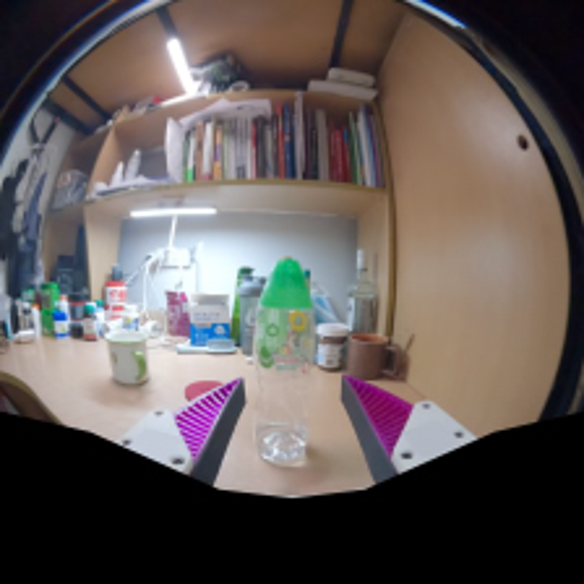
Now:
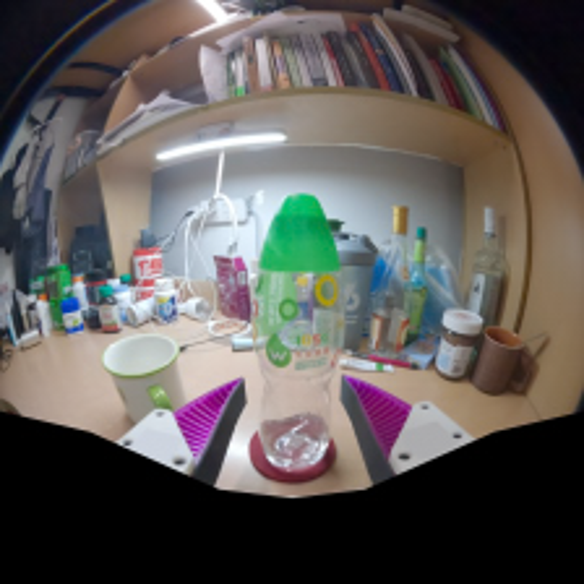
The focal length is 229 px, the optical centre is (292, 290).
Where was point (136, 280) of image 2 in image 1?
[107, 305]
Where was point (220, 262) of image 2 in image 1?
[169, 295]
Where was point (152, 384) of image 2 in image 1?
[136, 348]
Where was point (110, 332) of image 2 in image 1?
[90, 340]
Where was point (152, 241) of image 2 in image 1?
[120, 276]
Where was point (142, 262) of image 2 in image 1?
[112, 291]
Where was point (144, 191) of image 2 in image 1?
[115, 234]
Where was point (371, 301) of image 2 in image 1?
hidden
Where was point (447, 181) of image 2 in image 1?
[347, 230]
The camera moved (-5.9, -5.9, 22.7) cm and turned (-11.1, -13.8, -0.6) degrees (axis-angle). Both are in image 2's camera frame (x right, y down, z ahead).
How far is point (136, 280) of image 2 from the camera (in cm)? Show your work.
Match in image 1: (107, 305)
Lens distortion: too large to triangulate
Depth ≈ 57.4 cm
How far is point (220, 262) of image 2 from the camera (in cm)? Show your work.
Match in image 1: (169, 295)
Lens distortion: too large to triangulate
Depth ≈ 53.7 cm
